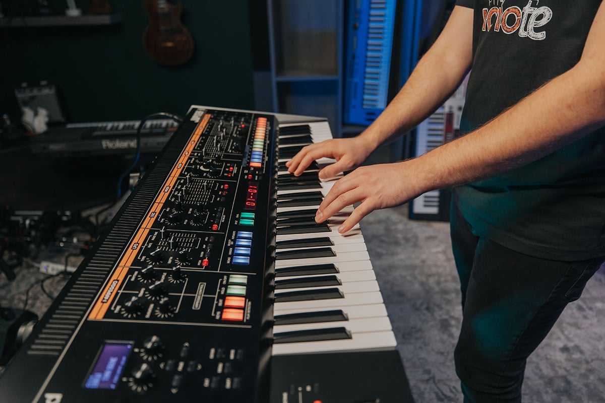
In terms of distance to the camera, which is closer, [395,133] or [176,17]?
[395,133]

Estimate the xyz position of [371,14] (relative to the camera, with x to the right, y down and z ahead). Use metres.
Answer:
(0.42, -1.13, 2.50)

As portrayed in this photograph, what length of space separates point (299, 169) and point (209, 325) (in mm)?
551

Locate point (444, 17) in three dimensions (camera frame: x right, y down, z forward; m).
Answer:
(0.80, -1.04, 2.33)

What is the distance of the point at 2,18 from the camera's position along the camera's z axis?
2748 mm

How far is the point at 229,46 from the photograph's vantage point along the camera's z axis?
2998 mm

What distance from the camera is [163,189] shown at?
3.31 ft

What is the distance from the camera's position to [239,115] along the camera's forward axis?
1.50 meters

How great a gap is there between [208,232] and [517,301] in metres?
0.69

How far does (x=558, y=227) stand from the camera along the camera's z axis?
83 cm

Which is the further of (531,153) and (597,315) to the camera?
(597,315)

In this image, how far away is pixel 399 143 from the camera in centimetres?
276

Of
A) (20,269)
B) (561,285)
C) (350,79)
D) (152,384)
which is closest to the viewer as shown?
(152,384)

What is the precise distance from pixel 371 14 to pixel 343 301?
2218 millimetres

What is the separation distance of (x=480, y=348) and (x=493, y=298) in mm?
135

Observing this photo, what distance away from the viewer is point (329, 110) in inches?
121

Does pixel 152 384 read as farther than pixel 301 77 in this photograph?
No

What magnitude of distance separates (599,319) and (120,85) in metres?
3.32

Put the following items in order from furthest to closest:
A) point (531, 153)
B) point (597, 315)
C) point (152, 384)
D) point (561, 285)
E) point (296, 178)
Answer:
point (597, 315)
point (296, 178)
point (561, 285)
point (531, 153)
point (152, 384)

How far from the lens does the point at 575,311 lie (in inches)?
75.8

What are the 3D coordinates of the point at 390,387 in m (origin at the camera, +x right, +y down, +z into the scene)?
(0.13, 0.26, 0.59)

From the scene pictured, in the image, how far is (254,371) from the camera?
1.95ft

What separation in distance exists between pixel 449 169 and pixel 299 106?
238 centimetres
